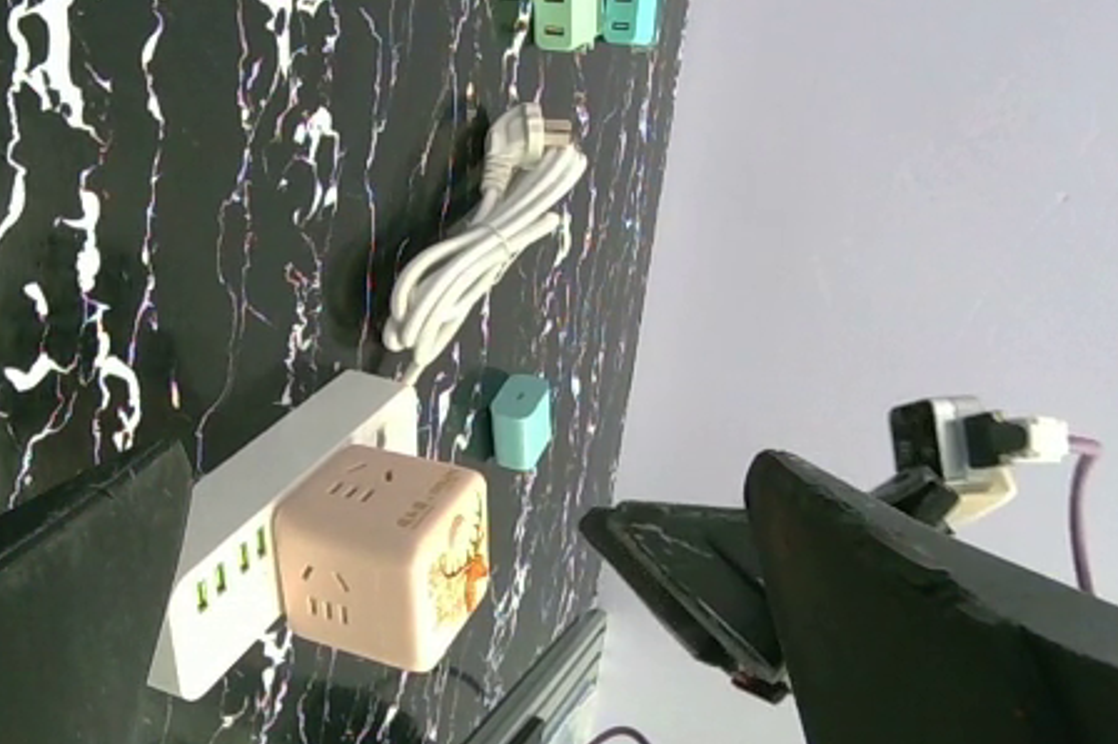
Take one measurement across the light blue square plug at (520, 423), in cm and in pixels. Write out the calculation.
Actual size ≈ 5.9 cm
Endpoints: (520, 375), (520, 470)
Apparent size = 470 − 375 = 95 px
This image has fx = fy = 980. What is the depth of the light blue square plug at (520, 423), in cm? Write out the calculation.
Depth = focal length × actual size / apparent size = 980 × 5.9 / 95 = 60.9 cm
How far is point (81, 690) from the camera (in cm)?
10.9
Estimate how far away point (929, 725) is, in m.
0.091
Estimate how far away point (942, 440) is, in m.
0.401
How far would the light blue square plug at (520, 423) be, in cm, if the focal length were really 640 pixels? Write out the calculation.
Depth = focal length × actual size / apparent size = 640 × 5.9 / 95 = 39.7 cm
